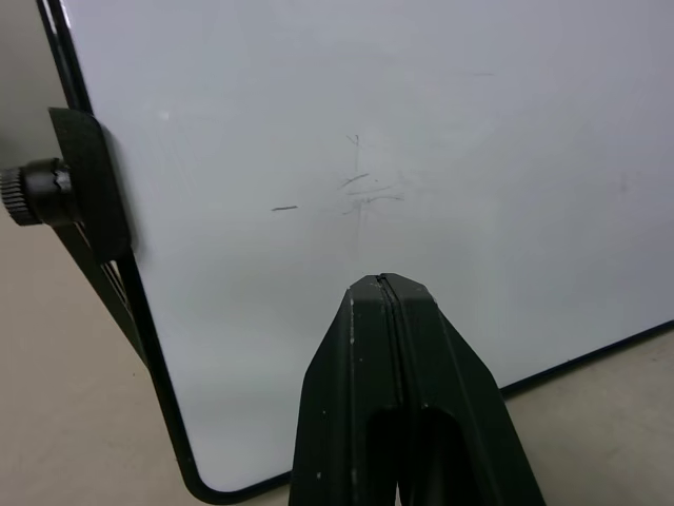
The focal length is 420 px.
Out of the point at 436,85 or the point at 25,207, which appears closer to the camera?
the point at 25,207

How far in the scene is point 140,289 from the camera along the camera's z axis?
4.19 inches

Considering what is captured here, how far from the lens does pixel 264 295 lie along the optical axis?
0.116 meters

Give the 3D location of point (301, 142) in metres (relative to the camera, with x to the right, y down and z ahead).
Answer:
(-0.009, -0.030, 0.110)

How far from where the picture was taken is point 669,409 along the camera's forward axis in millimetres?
152

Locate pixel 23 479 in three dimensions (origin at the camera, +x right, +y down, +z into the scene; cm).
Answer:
(-11.0, 7.9, 14.4)

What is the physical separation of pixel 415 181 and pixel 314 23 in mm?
51

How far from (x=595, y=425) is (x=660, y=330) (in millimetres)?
73

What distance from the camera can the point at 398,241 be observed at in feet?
0.412

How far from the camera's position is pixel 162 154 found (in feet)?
0.328

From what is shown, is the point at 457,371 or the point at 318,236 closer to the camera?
the point at 457,371

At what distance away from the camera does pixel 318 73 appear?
10.7cm

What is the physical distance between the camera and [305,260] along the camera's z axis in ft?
0.387

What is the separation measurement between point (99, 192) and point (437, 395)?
0.082 meters

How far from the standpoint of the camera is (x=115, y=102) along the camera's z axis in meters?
0.095

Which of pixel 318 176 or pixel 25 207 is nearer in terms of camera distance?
pixel 25 207

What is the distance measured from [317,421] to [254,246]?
0.061m

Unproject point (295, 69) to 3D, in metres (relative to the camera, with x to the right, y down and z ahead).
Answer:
(-0.011, -0.047, 0.105)

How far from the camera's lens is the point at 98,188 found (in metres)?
0.092

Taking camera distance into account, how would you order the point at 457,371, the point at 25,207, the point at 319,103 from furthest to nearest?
the point at 319,103 > the point at 25,207 > the point at 457,371

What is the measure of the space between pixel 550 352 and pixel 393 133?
0.107 m

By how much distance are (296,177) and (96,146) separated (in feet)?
0.155

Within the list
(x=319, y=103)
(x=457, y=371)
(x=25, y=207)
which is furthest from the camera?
(x=319, y=103)
